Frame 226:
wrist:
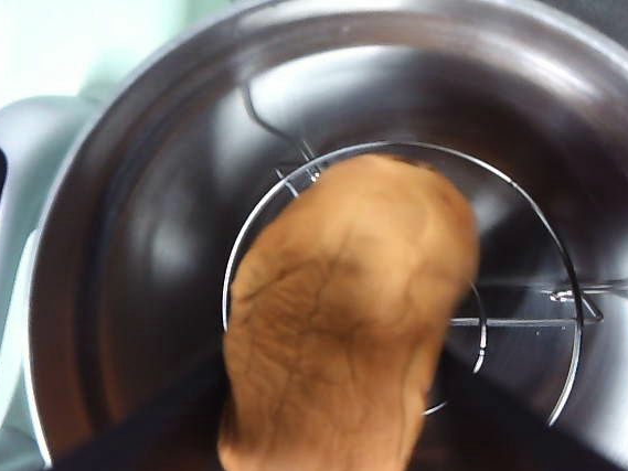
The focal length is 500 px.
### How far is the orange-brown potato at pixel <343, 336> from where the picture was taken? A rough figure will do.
The depth is 10 centimetres.

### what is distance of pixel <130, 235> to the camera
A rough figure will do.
Approximately 15 centimetres.

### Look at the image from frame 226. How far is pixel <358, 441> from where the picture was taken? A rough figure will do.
Roughly 9 centimetres from the viewpoint.

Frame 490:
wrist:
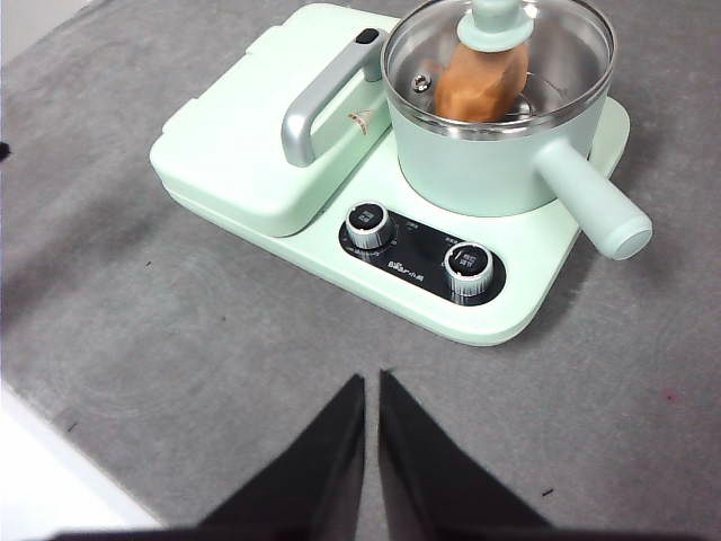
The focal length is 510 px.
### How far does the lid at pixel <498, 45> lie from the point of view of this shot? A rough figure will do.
It's 33 centimetres away.

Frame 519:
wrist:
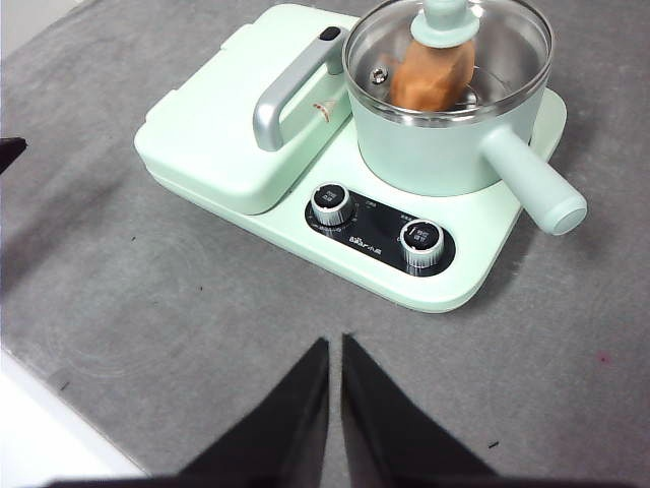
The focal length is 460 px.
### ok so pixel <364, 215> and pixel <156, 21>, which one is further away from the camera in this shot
My answer is pixel <156, 21>.

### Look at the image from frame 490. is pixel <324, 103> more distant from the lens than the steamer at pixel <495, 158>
yes

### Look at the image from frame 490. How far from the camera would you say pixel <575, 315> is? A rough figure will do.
Somewhere near 39 centimetres.

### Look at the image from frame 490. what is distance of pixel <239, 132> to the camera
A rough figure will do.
Pixel <239, 132> sits about 44 centimetres away.

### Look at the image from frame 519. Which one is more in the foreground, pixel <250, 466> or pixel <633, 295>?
Looks like pixel <250, 466>.

